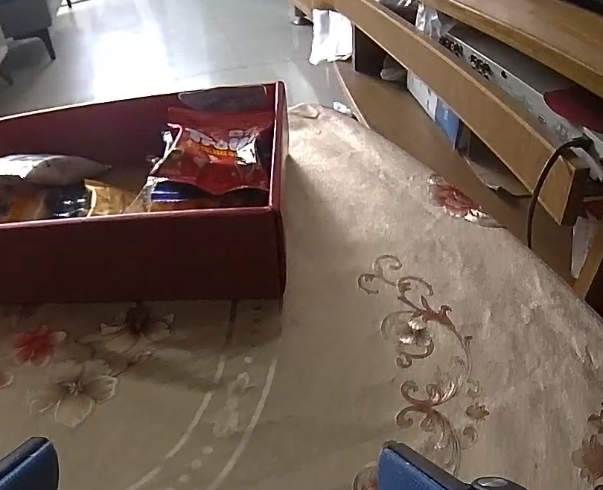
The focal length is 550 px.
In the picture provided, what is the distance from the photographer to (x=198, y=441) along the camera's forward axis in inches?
10.45

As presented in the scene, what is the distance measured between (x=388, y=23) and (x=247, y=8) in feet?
4.377

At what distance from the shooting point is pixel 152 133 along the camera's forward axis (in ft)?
1.478

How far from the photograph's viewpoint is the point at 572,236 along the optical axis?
62.1 centimetres

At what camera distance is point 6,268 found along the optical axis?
0.320 meters

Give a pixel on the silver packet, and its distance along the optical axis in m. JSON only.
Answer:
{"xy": [33, 167], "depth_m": 0.364}

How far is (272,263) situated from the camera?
0.317 meters

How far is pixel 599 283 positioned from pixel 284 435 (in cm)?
34.4

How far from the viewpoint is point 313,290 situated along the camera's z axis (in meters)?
0.346

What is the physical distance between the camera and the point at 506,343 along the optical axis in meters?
0.311

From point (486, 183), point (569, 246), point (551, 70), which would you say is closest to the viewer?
point (551, 70)

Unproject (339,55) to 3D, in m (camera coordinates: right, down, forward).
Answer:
(0.083, -0.377, 1.062)

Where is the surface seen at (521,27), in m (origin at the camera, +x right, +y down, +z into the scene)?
(0.196, -0.194, 0.435)

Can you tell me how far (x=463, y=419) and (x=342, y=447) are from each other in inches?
2.61

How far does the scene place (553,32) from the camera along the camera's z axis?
434 millimetres

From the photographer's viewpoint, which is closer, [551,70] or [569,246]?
[551,70]

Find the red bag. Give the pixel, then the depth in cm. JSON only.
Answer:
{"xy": [218, 150], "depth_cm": 35.2}

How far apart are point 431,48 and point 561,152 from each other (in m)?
0.253

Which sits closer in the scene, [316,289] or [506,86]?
[316,289]
